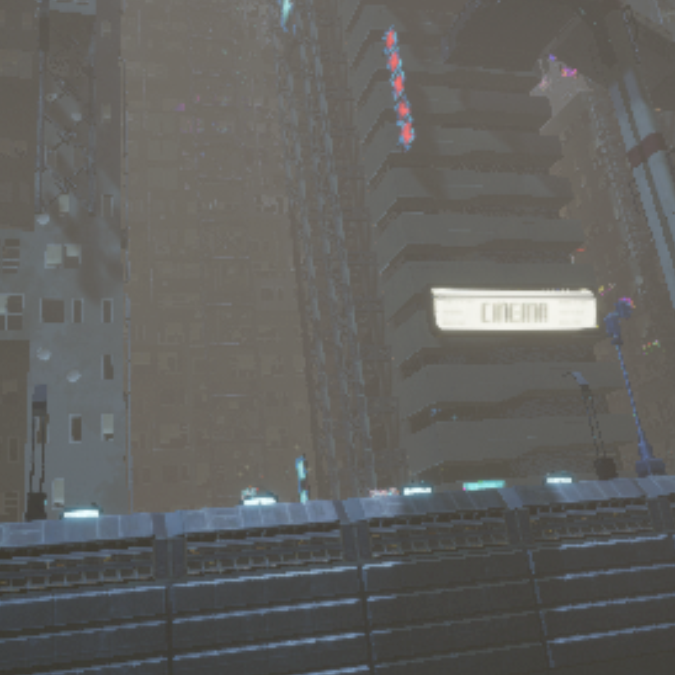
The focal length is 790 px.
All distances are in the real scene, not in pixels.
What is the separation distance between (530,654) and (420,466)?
1684 centimetres

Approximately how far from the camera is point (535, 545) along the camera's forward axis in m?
28.4

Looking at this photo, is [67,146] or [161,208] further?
[161,208]

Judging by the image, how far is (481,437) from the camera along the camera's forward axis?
4180 cm

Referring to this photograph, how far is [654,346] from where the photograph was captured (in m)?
58.0

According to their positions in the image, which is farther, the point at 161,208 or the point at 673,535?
the point at 161,208

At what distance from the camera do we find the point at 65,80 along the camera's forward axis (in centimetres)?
4076

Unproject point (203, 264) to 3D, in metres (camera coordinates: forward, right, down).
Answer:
(68.13, -11.84, -6.57)

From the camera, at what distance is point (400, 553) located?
26720 mm

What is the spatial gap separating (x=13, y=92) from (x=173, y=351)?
2696 cm

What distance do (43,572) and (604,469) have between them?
2172cm

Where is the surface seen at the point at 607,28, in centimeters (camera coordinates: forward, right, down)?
(4316, 1497, -1734)

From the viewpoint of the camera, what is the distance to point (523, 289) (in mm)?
45246

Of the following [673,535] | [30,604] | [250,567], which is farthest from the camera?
[673,535]

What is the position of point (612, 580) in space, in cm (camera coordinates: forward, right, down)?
(2844, 933, 814)

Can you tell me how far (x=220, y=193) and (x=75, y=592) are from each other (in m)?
53.5

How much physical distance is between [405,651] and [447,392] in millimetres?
18292

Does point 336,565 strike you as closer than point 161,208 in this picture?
Yes

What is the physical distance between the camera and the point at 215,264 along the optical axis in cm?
6991

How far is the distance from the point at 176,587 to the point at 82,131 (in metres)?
28.4

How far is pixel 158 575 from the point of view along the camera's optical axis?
24056 millimetres

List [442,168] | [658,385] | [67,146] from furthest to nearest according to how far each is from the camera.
[658,385] → [442,168] → [67,146]

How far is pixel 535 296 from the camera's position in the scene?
147ft
